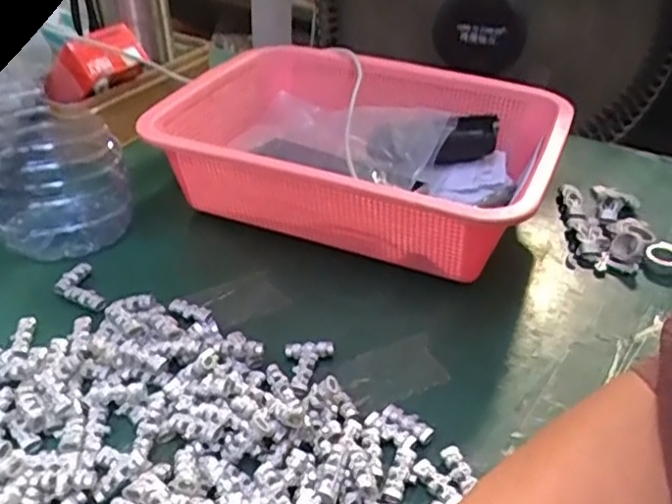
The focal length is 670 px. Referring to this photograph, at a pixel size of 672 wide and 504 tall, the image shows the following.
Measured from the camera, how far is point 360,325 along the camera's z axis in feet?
1.451

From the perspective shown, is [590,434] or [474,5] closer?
[590,434]

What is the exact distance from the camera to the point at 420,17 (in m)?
0.661

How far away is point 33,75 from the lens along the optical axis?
57.9cm

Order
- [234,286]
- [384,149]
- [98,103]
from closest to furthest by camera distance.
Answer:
1. [234,286]
2. [384,149]
3. [98,103]

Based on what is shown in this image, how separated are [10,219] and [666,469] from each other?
1.419ft

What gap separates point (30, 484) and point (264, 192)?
0.792 ft

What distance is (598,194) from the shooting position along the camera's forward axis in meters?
0.541

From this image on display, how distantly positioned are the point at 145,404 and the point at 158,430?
2.4 cm

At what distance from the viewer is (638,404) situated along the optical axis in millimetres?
285

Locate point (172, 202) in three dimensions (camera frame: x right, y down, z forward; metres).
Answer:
(-0.133, -0.040, 0.546)

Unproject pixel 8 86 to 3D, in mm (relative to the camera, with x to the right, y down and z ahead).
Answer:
(-273, -138, 560)

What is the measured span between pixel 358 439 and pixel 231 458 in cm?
6.8

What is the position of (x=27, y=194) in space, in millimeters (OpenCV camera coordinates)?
(-217, -40, 472)

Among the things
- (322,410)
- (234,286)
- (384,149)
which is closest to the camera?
(322,410)

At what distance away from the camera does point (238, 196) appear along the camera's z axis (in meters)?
0.497

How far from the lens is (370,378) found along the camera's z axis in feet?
1.333

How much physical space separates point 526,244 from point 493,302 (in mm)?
82

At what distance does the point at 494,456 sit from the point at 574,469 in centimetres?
10.0

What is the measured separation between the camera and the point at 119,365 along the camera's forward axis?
15.67 inches

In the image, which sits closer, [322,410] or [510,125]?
[322,410]

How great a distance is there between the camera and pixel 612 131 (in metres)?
0.715
